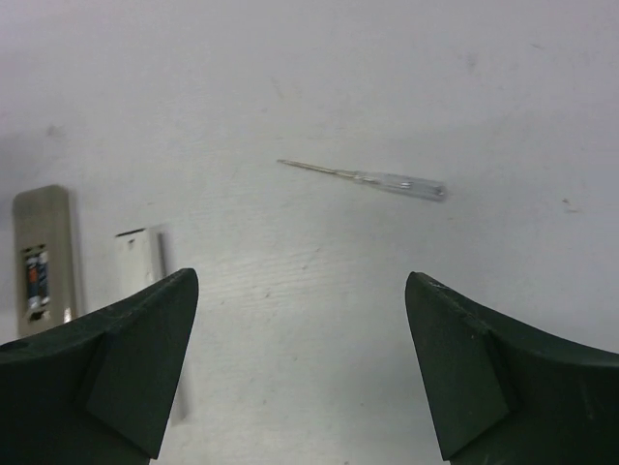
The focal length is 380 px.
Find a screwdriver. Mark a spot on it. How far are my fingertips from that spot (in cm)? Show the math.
Where the fingertips would meet: at (299, 279), depth ≈ 14.9 cm
Screwdriver: at (420, 188), depth ≈ 30.2 cm
Ahead = object depth - fingertip depth = 30.2 - 14.9 = 15.3 cm
Right of the fingertips ≈ 9.2 cm
Down from the fingertips ≈ -5.3 cm
Straight-line distance = √(ahead² + right² + down²) = √(15.3² + 9.2² + (-5.3)²) = 18.6 cm
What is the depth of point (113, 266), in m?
0.32
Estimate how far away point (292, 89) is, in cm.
33.4
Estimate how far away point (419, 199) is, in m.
0.30
